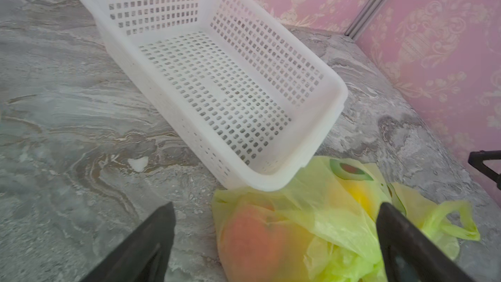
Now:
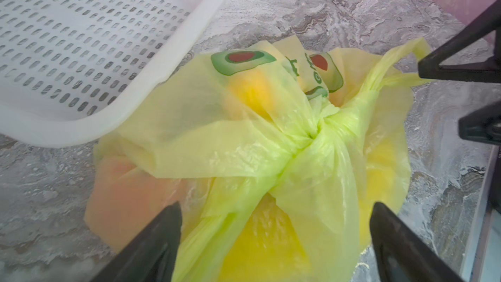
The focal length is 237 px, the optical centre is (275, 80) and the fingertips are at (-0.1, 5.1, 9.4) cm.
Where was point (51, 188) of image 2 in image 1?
[183, 210]
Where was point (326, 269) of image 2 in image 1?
out of view
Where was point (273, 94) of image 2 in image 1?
[377, 204]
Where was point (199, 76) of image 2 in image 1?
[325, 172]
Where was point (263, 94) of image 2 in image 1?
[370, 202]
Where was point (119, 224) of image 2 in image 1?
[248, 262]
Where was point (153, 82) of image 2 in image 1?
[299, 166]
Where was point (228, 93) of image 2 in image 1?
[346, 192]
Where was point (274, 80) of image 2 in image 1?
[376, 194]
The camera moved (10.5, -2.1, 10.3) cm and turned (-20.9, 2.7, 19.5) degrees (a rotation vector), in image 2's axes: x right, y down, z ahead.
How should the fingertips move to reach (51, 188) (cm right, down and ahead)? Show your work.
In image 1: (183, 210)
Lens distortion: small
Without the rotation = (183, 210) rotated by (20.9, -2.7, -19.5) degrees = (213, 136)
Shift in x = 213 − 51 = 162 px
Pixels from centre = 213 − 275 = -62 px
Depth = (focal length × move right − pixels from centre × move ahead) ÷ shift = (237 × 10.5 − (-62) × 10.3) ÷ 162 = (2488.5 − (-638.6)) ÷ 162 = 3127.1 ÷ 162 = 19.3 cm
Right of the camera ≈ -18.3 cm
Down from the camera ≈ 8.3 cm
From the fingertips = (right, down, depth) − fingertips = (-18.3, 8.3, 19.3) − (-0.1, 5.1, 9.4) = (-18.2, 3.2, 9.9) cm
If I closed now, would that point be between the fingertips? no
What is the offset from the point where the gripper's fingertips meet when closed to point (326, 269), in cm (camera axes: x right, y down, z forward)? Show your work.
In image 1: out of view, so can't triangulate
Estimated depth ≈ 14.0 cm
Right of the camera ≈ 3.0 cm
Down from the camera ≈ 10.4 cm
From the fingertips = (right, down, depth) − fingertips = (3.0, 10.4, 14.0) − (-0.1, 5.1, 9.4) = (3.1, 5.3, 4.6) cm
If I closed now, would that point be between the fingertips? no
